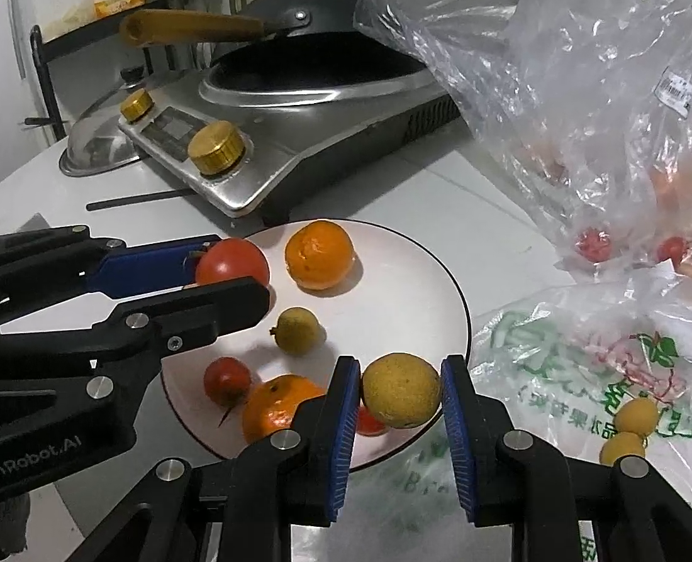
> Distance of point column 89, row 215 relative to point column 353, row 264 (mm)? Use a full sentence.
The estimated distance from point column 89, row 215 to point column 353, row 264 is 328 millimeters.
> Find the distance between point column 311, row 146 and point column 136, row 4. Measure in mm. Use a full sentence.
Measured in 3D, the distance from point column 311, row 146 to point column 136, row 4 is 913 millimeters.
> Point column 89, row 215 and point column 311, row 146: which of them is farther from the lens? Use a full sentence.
Comparing point column 311, row 146 and point column 89, row 215, the more distant object is point column 89, row 215.
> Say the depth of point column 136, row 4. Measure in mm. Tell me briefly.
The depth at point column 136, row 4 is 689 millimeters.
